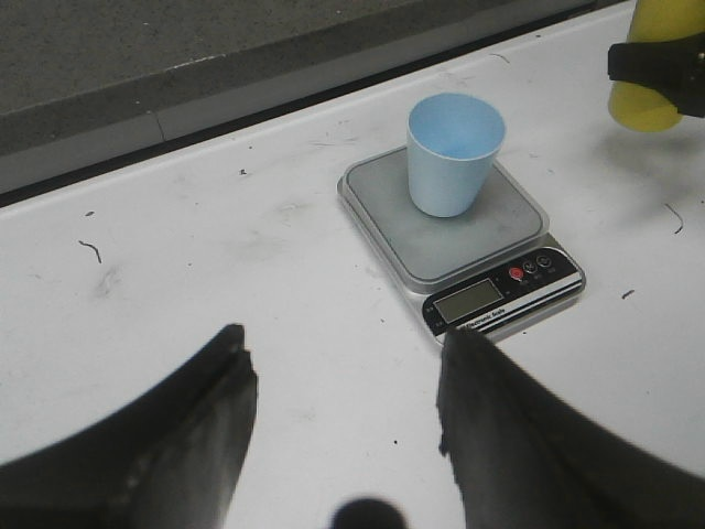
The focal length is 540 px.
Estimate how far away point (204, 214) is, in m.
0.510
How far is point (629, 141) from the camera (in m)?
0.579
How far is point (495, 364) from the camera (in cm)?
10.0
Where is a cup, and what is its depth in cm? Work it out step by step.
Location: (456, 129)
Opposite edges: (456, 94), (456, 215)
Size in the image = 215 − 94 = 121 px
True size ≈ 9.8 cm
Depth = focal length × true size ÷ size in the image = 540 × 9.8 ÷ 121 = 43.7 cm
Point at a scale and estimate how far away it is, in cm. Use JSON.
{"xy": [486, 269], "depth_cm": 44.8}
